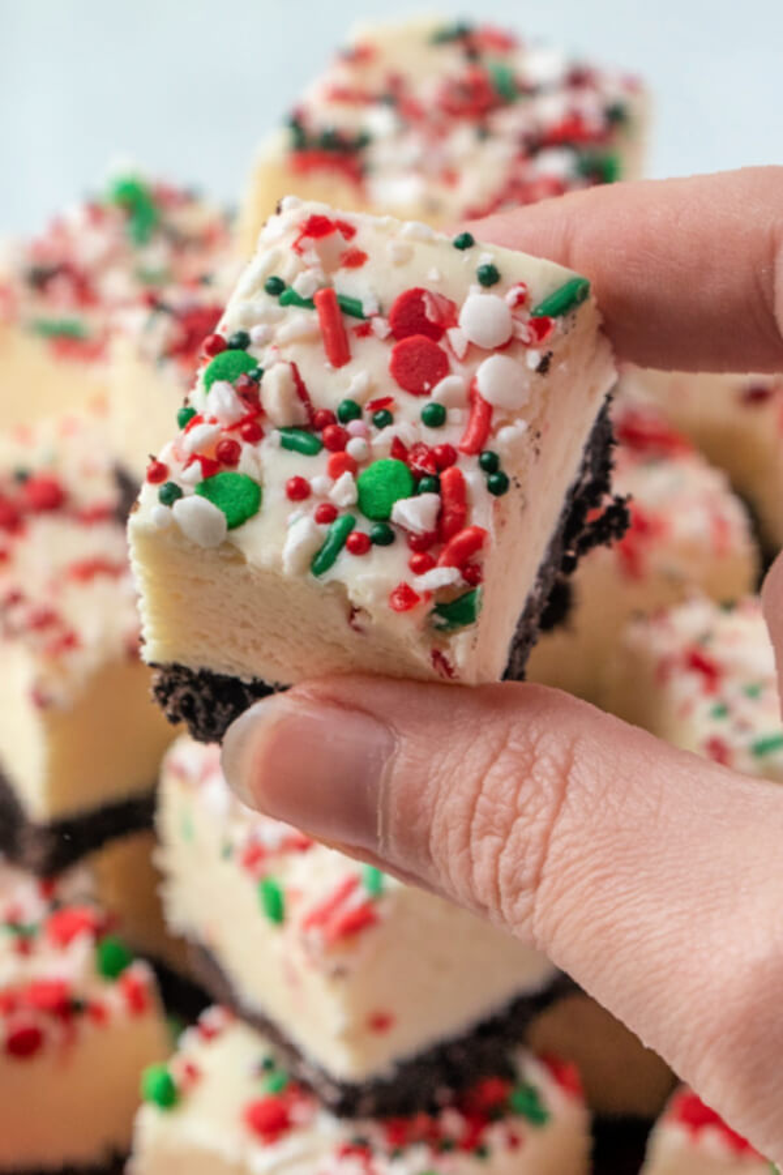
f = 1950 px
Seen from the camera, the sprinkle located at (332, 328) lies at a depth of 13.7 centimetres.
In reality, the fudge square located at (372, 465) is 3.0 centimetres wide.
